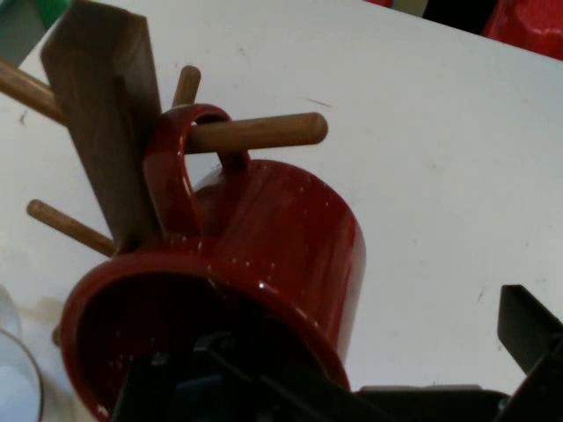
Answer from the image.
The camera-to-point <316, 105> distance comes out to 0.56 m.
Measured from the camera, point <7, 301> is 0.38 m away.
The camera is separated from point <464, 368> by 0.43 m.
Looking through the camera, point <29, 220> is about 0.46 m away.
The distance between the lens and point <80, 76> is 0.14 m.
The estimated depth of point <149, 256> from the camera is 0.15 m.
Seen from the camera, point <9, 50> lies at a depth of 0.71 m.
